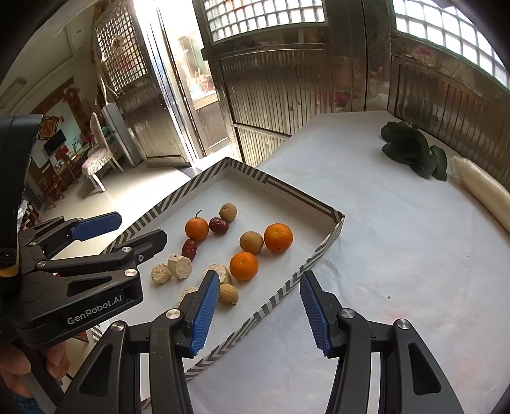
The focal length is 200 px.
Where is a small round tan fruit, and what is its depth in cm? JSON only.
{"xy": [250, 242], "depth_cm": 22.4}
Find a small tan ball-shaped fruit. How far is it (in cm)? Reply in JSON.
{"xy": [229, 296], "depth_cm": 18.8}
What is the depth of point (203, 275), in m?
0.219
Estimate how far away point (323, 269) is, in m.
0.210
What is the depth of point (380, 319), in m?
0.160
